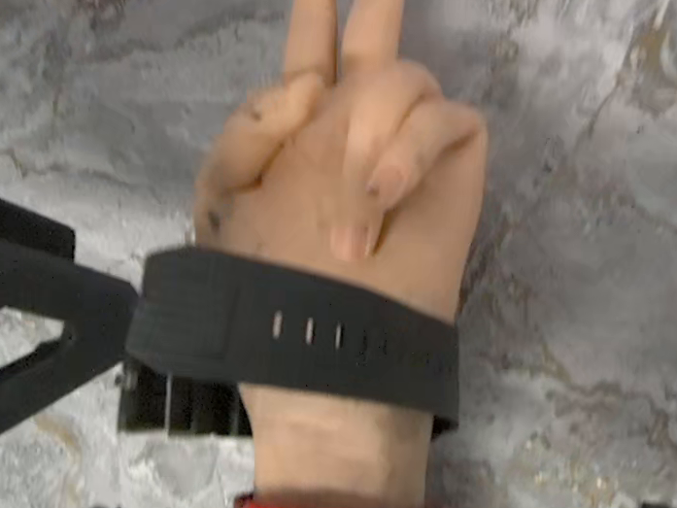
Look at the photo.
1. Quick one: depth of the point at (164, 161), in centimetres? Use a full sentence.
The point at (164, 161) has a depth from the camera of 28.5 centimetres.
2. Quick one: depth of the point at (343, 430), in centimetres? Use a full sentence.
The point at (343, 430) has a depth from the camera of 17.2 centimetres.
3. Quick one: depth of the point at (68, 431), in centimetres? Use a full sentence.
The point at (68, 431) has a depth from the camera of 27.4 centimetres.
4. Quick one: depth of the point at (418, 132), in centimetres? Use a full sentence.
The point at (418, 132) has a depth from the camera of 18.3 centimetres.
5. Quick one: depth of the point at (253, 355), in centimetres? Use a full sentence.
The point at (253, 355) has a depth from the camera of 13.9 centimetres.
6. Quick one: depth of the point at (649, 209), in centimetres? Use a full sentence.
The point at (649, 209) has a depth from the camera of 20.9 centimetres.
